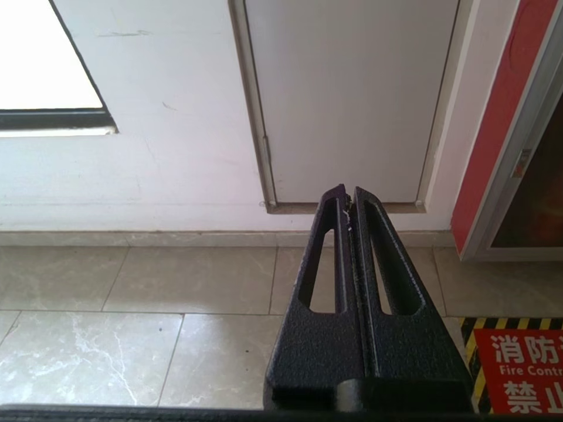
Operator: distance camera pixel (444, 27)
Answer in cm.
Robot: 89.6 cm
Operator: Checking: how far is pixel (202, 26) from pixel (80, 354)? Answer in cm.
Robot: 109.0 cm
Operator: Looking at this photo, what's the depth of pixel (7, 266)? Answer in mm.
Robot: 1590 mm
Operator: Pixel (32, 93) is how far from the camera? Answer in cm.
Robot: 120.7 cm
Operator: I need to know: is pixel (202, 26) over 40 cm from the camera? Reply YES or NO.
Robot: YES
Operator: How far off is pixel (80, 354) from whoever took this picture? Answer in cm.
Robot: 130.5 cm
